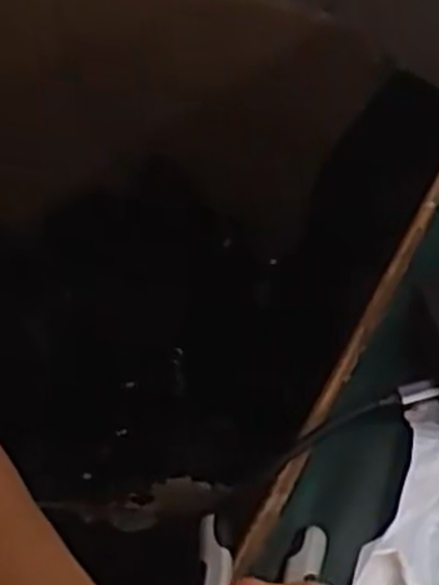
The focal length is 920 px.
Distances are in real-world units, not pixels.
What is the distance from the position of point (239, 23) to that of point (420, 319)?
1.981 feet

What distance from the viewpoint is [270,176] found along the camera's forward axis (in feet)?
3.494

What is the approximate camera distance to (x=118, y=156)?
1.118 m

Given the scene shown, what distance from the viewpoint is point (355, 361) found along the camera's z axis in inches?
17.67

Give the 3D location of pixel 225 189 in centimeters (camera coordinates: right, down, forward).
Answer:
(0.9, -11.8, 109.9)

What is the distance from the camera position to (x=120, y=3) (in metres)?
0.999

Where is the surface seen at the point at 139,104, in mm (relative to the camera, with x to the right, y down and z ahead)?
(-87, -205, 1062)

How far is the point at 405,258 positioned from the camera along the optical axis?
49.1 centimetres

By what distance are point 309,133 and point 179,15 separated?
177mm

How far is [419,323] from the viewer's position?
1.404 feet

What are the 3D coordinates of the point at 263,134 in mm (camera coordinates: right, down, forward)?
(49, -169, 1029)

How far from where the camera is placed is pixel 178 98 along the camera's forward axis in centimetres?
104.1

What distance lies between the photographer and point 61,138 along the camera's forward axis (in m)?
1.116

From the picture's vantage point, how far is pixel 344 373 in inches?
17.68
